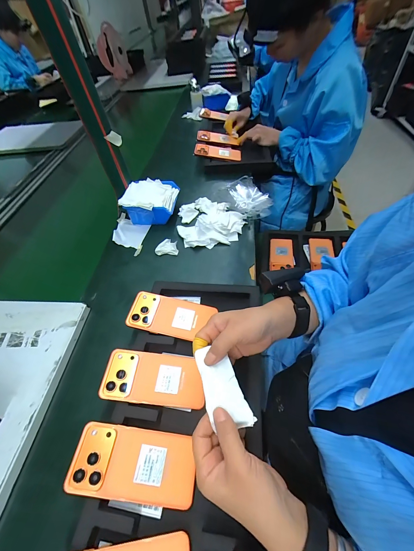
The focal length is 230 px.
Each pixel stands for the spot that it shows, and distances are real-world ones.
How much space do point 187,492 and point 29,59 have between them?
2701mm

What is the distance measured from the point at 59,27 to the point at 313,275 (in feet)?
1.99

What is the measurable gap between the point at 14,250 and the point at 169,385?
150.9cm

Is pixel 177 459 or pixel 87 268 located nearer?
pixel 177 459

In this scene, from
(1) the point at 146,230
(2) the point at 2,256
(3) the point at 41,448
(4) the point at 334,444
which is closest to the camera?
(4) the point at 334,444

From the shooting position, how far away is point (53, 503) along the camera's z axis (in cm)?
32.5

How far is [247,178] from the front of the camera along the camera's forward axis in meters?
0.73

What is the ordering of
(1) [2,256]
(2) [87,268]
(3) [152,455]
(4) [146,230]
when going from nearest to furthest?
(3) [152,455], (4) [146,230], (1) [2,256], (2) [87,268]

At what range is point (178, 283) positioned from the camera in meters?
0.48

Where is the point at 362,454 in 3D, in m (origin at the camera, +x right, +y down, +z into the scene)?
(0.144, 0.167, 0.216)

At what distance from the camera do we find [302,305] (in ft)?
1.12

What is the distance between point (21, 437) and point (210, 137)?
0.97 metres

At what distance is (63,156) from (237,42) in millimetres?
879

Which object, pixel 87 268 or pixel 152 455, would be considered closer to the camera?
pixel 152 455

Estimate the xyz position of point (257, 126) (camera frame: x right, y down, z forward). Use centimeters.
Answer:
(17.0, -50.7, 79.1)

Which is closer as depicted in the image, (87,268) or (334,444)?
(334,444)

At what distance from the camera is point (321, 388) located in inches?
10.52

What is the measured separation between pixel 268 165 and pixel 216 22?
5.272 ft

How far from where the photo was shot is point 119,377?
0.37 metres

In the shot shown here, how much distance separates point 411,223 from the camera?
23.5 centimetres

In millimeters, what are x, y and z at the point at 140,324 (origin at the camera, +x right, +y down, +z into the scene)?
(-121, 90, 423)

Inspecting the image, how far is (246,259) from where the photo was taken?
1.832ft

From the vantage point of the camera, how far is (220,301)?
48.5 centimetres
